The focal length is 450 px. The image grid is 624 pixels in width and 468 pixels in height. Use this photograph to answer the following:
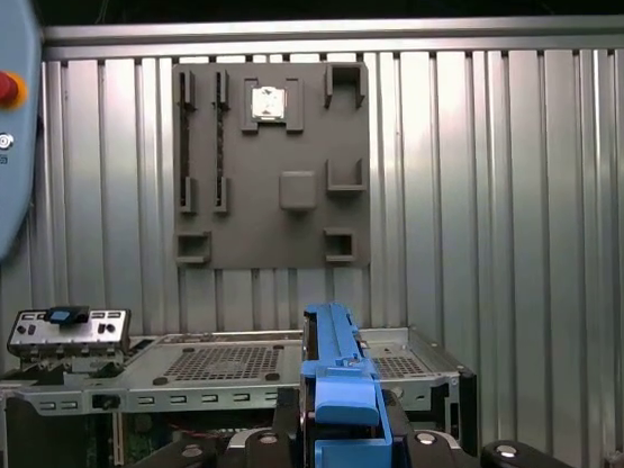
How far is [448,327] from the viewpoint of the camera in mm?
484

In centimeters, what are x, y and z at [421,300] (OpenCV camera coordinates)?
(11.9, 7.3, 48.4)

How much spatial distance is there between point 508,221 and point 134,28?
1.500ft

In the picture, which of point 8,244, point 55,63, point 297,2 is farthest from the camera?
point 297,2

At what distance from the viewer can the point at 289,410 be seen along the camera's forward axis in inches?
5.04

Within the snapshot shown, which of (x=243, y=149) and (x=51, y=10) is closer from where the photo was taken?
(x=243, y=149)

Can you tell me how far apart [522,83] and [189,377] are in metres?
0.45

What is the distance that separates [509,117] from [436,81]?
3.56 inches

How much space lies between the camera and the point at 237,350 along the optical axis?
1.307 feet

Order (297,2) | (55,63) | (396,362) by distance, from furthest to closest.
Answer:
(297,2), (55,63), (396,362)

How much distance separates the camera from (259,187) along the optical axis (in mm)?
472

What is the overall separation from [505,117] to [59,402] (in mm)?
495

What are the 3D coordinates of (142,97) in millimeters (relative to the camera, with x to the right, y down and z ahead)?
(-183, -148, 479)

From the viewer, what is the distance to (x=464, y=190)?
485 millimetres

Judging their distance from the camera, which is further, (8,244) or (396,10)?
(396,10)

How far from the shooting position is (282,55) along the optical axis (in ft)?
1.58

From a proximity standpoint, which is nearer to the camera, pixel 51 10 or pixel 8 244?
pixel 8 244

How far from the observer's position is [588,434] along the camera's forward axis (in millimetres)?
488

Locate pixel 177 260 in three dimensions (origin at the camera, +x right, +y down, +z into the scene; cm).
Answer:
(-13.2, 2.6, 43.6)

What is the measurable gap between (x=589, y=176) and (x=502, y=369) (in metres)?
0.23

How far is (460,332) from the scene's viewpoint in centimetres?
48.5

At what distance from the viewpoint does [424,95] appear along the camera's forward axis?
0.48 m

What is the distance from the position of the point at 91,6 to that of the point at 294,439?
5.083 ft
